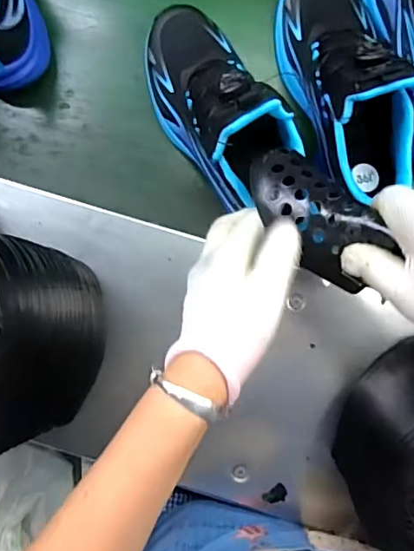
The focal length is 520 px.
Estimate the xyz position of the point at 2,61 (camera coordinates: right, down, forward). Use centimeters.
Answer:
(-18.6, -19.5, 46.8)

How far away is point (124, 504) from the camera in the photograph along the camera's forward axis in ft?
0.957

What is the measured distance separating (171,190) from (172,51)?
144 millimetres

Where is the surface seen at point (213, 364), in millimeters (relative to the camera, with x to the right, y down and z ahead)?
(4, 51, 310)

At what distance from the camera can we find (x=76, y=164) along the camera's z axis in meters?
0.528

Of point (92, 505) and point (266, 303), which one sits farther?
point (266, 303)

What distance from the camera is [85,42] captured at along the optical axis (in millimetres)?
521

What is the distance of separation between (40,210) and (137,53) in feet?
0.622

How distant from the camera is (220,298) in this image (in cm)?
33.0

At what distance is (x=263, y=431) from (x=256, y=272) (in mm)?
304

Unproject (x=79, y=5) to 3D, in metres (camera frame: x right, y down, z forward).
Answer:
(-0.130, -0.274, 0.520)

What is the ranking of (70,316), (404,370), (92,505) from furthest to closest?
1. (404,370)
2. (70,316)
3. (92,505)

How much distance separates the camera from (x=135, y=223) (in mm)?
508

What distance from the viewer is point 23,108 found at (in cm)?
52.7

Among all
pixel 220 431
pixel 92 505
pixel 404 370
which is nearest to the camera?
pixel 92 505

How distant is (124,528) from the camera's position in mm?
296

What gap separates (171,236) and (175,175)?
85 millimetres

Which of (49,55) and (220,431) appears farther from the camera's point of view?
(220,431)

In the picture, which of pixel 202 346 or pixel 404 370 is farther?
pixel 404 370

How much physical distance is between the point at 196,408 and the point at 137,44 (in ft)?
1.271

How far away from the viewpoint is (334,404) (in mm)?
560

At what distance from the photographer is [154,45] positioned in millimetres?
476

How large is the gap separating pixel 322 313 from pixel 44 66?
38.3 centimetres
